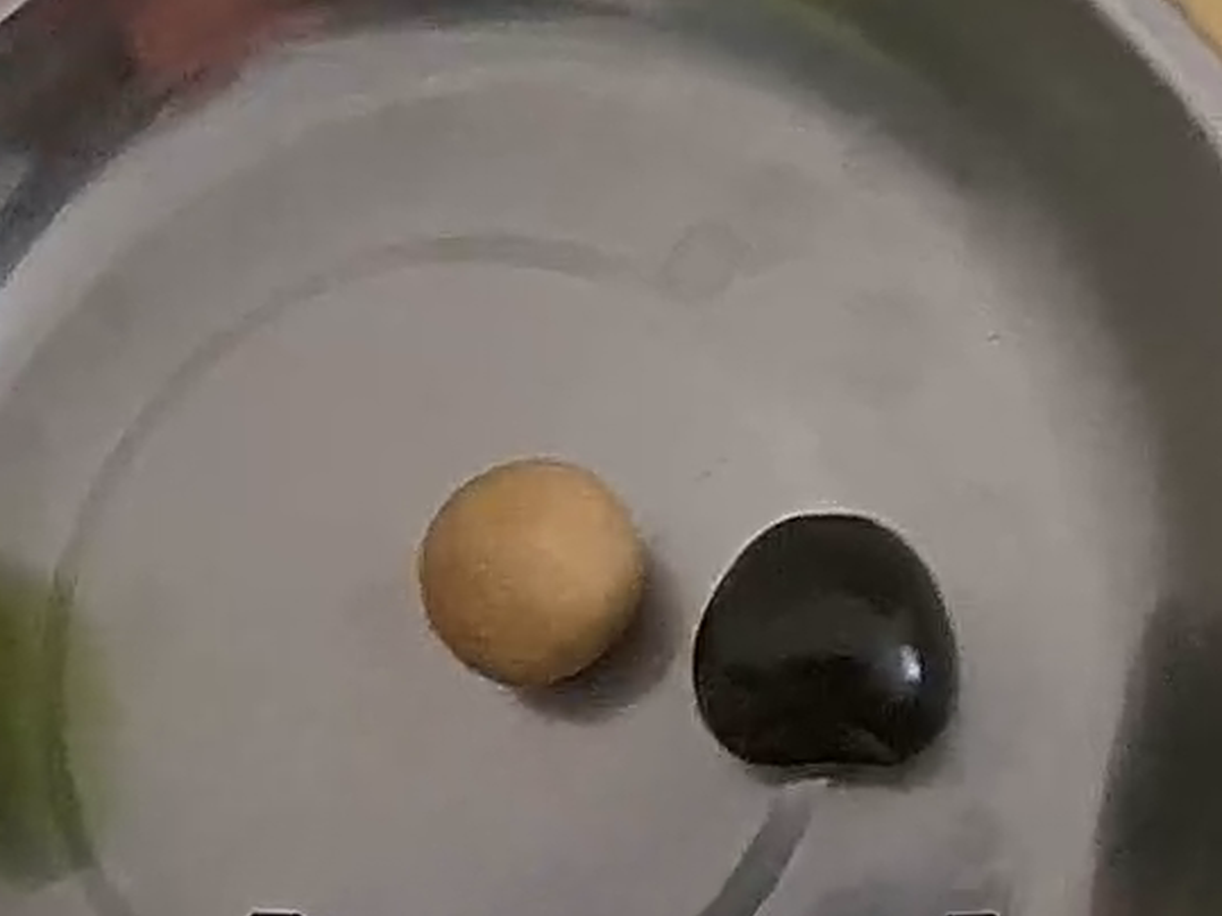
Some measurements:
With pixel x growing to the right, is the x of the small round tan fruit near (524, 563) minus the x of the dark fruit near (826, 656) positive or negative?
negative
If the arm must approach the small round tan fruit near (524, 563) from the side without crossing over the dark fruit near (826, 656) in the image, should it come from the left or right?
left
